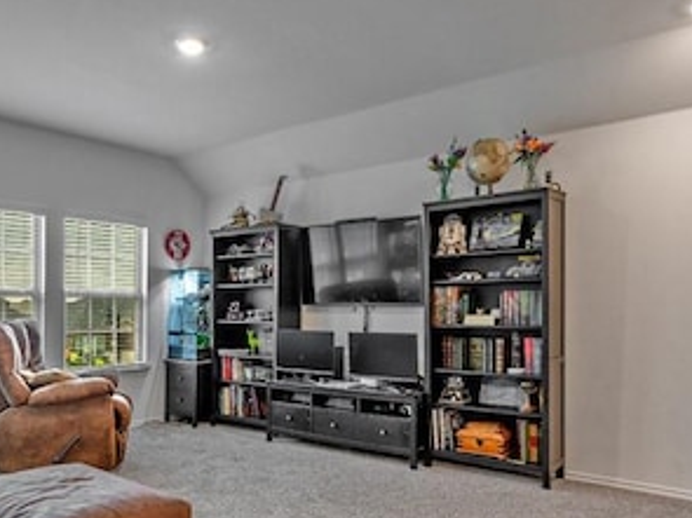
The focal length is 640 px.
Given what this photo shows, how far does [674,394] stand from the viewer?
4197 millimetres

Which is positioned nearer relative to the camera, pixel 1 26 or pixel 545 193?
pixel 1 26

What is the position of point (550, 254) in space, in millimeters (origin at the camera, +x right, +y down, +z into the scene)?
(1321, -17, 4391)

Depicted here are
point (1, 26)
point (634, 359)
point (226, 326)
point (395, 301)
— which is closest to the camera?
point (1, 26)

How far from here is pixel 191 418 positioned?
19.5ft

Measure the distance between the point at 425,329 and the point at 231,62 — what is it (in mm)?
2329

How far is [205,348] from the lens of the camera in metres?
6.15

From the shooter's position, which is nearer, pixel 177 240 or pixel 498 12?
pixel 498 12

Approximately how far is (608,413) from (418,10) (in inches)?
112

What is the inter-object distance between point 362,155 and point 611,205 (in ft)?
6.57

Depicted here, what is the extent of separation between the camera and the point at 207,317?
622 cm

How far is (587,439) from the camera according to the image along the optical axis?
444 centimetres

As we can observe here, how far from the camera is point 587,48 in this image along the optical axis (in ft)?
12.9

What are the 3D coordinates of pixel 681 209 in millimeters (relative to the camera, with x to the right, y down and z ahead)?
(2067, -291, 4250)

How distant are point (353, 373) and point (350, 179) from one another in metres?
1.71

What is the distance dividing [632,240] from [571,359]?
89cm

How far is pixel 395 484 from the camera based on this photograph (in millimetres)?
4162

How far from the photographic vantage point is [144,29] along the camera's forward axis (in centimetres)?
357

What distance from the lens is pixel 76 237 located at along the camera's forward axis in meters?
5.61

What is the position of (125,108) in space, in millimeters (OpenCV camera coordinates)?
(-1720, -1149, 4921)

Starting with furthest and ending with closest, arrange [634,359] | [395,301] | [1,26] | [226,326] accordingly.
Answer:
[226,326]
[395,301]
[634,359]
[1,26]

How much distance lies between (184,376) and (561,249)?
3.59 meters
